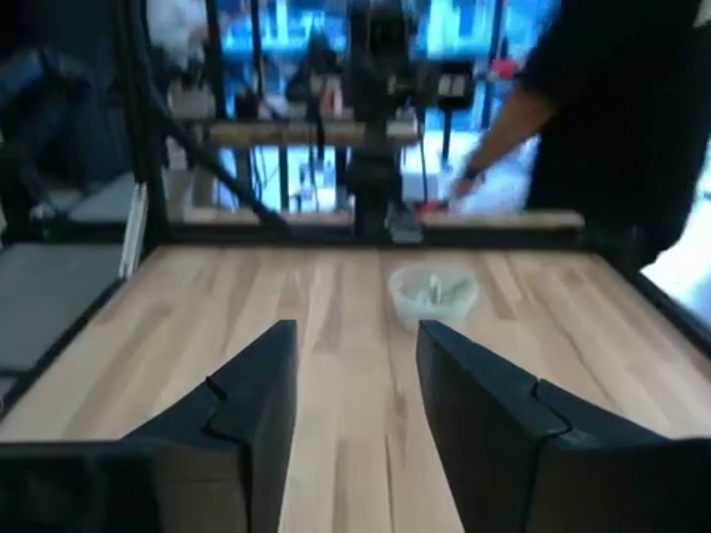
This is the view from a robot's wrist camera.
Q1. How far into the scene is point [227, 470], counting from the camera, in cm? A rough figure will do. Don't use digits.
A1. five centimetres

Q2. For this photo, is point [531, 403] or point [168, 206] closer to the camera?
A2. point [531, 403]

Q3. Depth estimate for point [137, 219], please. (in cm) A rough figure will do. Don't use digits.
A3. seventy-three centimetres

